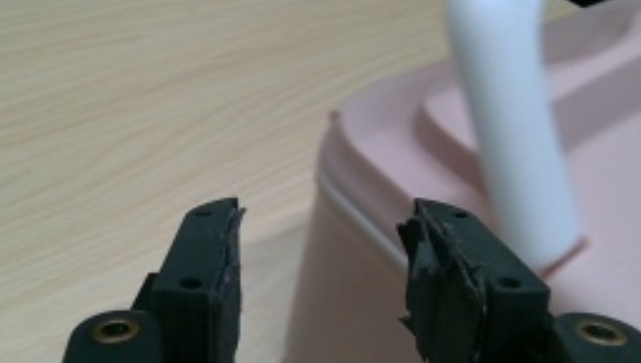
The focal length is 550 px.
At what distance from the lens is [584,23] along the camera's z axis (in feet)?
0.74

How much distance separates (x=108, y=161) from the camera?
0.34m

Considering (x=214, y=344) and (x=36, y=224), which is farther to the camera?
(x=36, y=224)

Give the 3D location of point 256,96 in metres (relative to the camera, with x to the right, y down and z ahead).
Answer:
(-0.049, -0.064, 0.416)

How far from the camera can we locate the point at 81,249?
288 millimetres

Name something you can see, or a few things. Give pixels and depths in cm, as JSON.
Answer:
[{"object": "handle", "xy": [512, 106], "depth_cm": 12.1}]

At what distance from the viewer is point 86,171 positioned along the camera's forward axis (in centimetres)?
33.0

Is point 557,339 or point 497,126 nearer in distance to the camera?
point 557,339

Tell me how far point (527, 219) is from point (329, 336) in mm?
109

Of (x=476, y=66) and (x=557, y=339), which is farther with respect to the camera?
(x=476, y=66)

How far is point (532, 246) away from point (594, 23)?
0.454 feet

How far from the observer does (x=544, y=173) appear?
126mm

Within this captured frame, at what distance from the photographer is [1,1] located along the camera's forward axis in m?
0.46

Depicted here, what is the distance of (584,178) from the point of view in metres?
0.16

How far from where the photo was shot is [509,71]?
12.0 cm

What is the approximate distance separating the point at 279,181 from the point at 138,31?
20.6 cm

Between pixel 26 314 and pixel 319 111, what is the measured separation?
0.25 metres

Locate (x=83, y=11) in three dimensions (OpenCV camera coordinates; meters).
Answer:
(-0.206, -0.147, 0.466)
